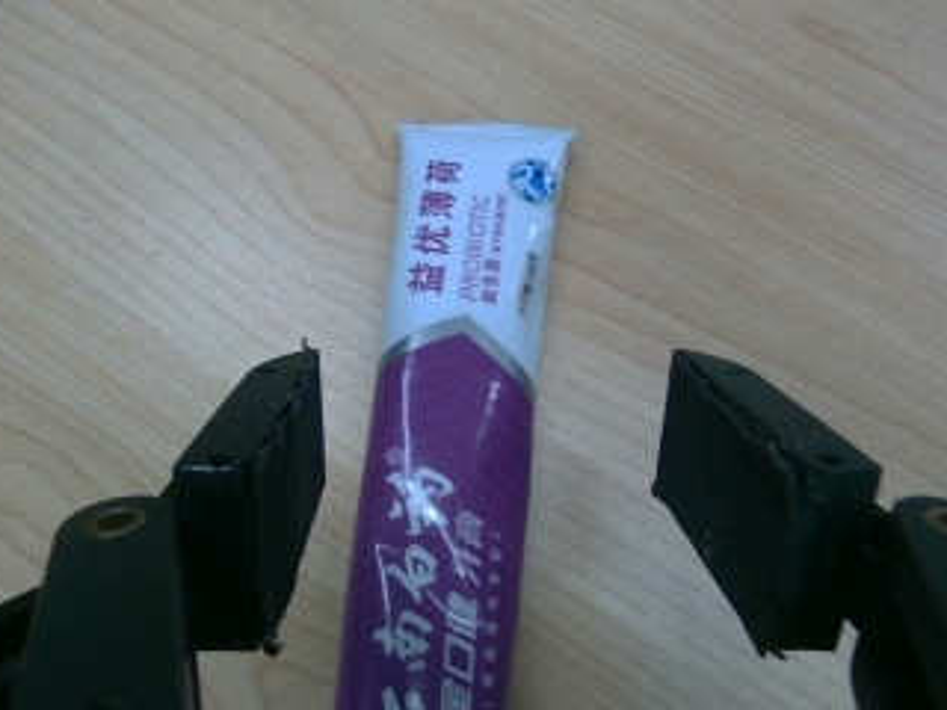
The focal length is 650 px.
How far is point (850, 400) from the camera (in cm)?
15.1
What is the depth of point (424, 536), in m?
0.124
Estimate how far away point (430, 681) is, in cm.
11.7
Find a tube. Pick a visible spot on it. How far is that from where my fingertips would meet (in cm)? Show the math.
Where the fingertips would meet: pixel (490, 392), depth ≈ 11.2 cm
Tube: pixel (442, 504), depth ≈ 12.6 cm
Forward = object depth - fingertip depth = 12.6 - 11.2 = 1.4 cm
Right of the fingertips ≈ -0.8 cm
Down from the fingertips ≈ 2.3 cm
Distance = √(forward² + right² + down²) = √(1.4² + (-0.8)² + 2.3²) = 2.8 cm
